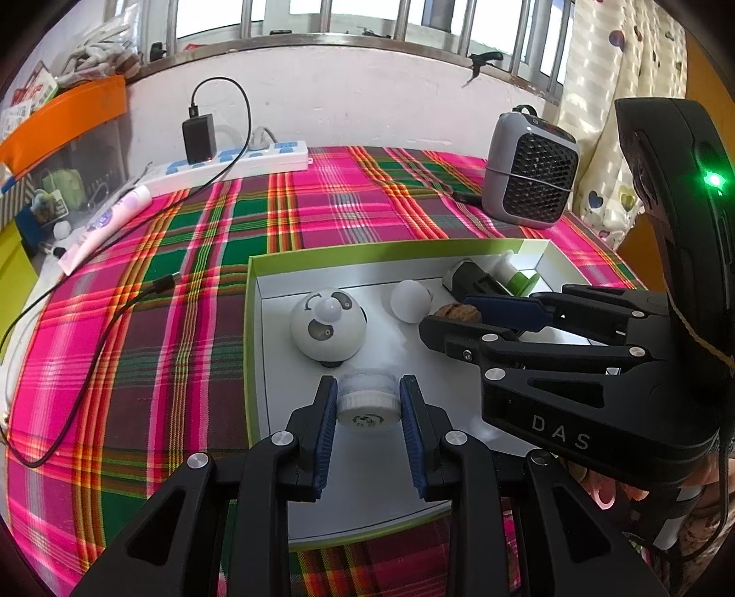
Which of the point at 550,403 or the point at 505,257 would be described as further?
the point at 505,257

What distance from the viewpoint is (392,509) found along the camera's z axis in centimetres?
10.3

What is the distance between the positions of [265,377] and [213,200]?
0.242 m

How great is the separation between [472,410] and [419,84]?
558 mm

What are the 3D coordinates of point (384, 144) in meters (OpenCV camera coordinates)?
(0.034, -0.333, 0.490)

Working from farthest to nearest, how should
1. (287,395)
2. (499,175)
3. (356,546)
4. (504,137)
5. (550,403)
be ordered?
(499,175) → (504,137) → (287,395) → (356,546) → (550,403)

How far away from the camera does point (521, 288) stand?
178 mm

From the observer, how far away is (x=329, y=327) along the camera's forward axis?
0.469 ft

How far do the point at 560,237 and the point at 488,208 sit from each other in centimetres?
12.0

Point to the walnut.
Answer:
(457, 313)

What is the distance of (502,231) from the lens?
277mm

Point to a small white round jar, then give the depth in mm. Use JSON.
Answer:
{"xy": [366, 402], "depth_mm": 103}

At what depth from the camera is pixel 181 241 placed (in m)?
0.216

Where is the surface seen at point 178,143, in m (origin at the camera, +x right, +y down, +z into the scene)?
(-0.348, -0.311, 0.366)

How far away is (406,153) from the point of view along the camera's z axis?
1.436ft

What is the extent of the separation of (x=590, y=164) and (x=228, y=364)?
33.51 inches

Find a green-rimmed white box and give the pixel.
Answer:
[251, 322]

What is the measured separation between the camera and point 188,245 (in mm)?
212

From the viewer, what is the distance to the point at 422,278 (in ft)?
0.657

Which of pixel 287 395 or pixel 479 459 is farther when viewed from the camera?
pixel 287 395
